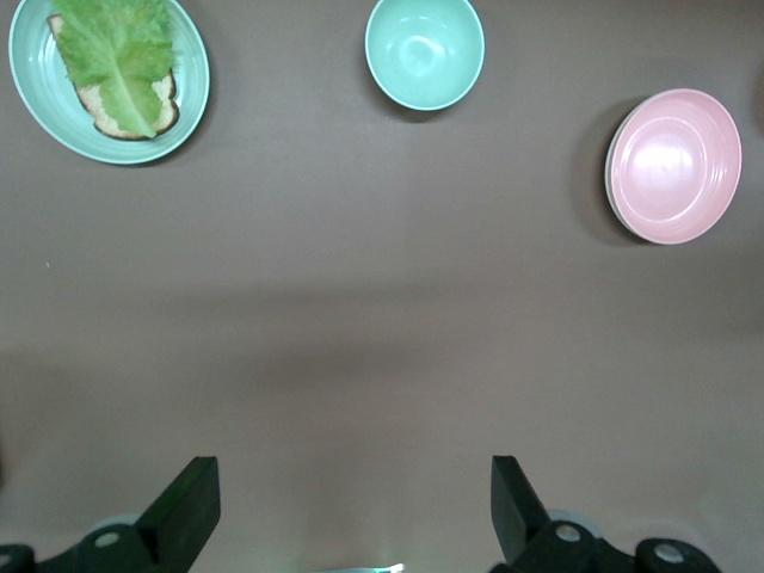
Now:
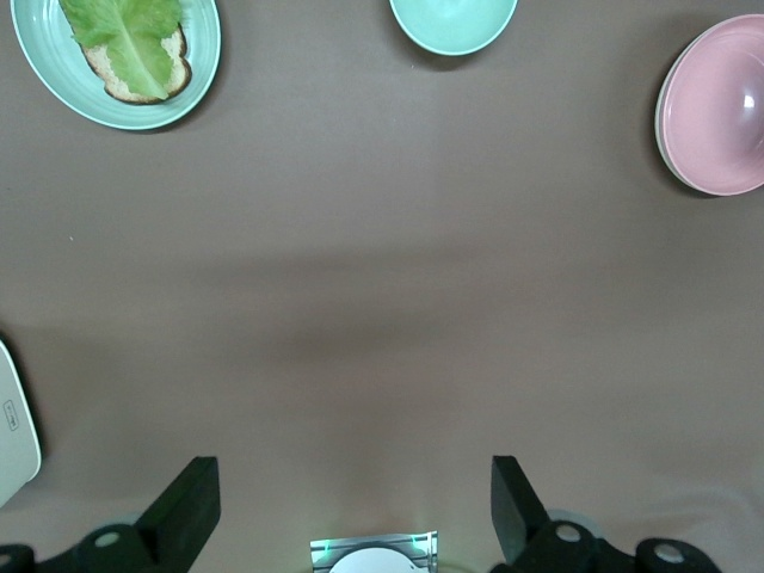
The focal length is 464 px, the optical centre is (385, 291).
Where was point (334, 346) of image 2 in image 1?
[304, 377]
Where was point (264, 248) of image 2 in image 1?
[240, 280]
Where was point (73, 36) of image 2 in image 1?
[67, 75]
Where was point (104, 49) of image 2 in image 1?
[96, 89]
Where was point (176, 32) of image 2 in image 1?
[166, 77]
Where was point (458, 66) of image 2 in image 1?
[429, 119]
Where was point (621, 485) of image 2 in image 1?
[579, 518]
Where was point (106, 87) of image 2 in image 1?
[96, 123]
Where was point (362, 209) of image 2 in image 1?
[335, 246]
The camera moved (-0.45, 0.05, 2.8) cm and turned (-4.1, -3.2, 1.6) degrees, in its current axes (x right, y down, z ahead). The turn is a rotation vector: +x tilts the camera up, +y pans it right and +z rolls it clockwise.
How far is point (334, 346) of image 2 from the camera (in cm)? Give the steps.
Same point in image 1: (304, 377)
Lens distortion: small
Without the rotation = (304, 377) rotated by (4.1, 3.2, -1.6) degrees = (333, 344)
Parallax in y = 344 − 346 = -2 px, too small to triangulate
Estimated depth ≈ 60.5 cm
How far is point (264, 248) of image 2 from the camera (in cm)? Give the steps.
Same point in image 1: (240, 280)
Lens distortion: small
Without the rotation = (240, 280) rotated by (4.1, 3.2, -1.6) degrees = (267, 251)
Parallax in x = 267 − 264 = 3 px, too small to triangulate
Estimated depth ≈ 56.4 cm
